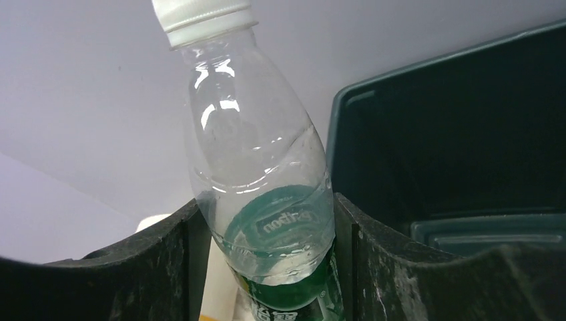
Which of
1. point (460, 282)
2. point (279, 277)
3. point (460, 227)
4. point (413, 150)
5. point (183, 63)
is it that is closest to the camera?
point (460, 282)

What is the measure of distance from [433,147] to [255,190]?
0.377m

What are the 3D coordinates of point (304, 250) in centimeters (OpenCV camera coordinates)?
(0.8, 3.5, 11.6)

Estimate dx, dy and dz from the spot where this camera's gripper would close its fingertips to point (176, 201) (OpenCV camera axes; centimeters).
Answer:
(-28.5, 8.7, 62.6)

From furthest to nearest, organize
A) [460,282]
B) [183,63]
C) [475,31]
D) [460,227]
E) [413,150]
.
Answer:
[460,227], [413,150], [183,63], [475,31], [460,282]

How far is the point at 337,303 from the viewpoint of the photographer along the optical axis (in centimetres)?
13.3

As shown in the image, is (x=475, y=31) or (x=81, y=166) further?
(x=81, y=166)

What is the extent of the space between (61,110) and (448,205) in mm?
721

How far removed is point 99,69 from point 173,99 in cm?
11.0

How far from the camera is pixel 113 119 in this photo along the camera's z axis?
1.688ft

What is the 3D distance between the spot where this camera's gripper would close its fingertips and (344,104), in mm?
248

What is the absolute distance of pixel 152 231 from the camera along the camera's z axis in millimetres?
94

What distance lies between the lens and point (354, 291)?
10.0 centimetres

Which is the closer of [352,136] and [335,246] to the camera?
[335,246]

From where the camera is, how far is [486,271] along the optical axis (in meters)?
0.040

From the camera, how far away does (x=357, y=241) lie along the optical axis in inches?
3.73

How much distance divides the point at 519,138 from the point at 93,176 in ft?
2.882

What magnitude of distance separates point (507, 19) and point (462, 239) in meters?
0.370

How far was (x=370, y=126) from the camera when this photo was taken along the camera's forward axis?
0.398 m

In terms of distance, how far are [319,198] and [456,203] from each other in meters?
0.483

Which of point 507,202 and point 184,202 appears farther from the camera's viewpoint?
point 184,202

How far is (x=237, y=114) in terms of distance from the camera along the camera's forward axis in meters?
0.110

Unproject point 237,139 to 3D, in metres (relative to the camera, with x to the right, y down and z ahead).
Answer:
(-0.018, -0.009, 0.111)

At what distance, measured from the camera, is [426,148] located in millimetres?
417

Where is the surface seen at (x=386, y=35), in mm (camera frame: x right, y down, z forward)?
(112, -140, 317)

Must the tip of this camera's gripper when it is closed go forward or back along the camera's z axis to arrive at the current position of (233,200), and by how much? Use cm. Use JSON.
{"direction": "back", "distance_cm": 3.7}

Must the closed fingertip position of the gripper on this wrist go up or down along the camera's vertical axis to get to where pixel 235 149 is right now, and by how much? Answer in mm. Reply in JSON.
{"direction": "up", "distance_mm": 23}
